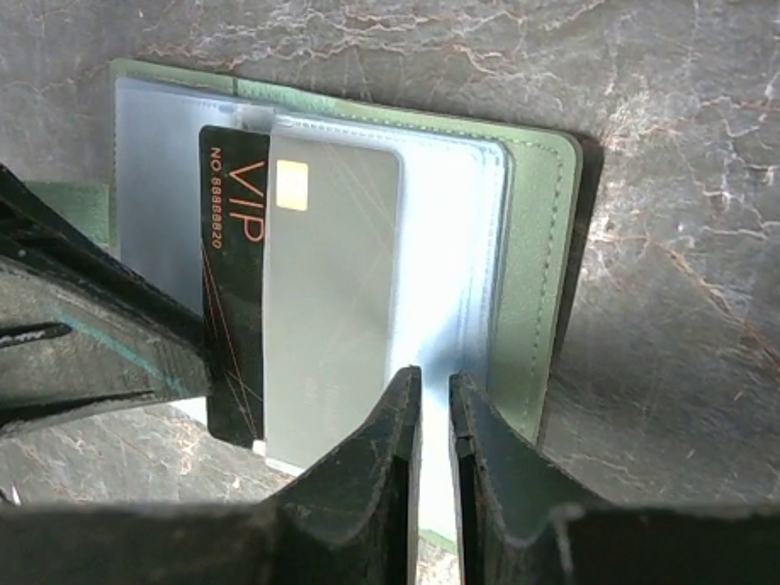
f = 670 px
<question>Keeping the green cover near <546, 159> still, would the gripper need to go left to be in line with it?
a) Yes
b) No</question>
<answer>b) No</answer>
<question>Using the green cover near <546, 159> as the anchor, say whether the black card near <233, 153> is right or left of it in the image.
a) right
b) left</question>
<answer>b) left</answer>
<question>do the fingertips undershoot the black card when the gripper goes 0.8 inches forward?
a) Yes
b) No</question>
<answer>a) Yes</answer>
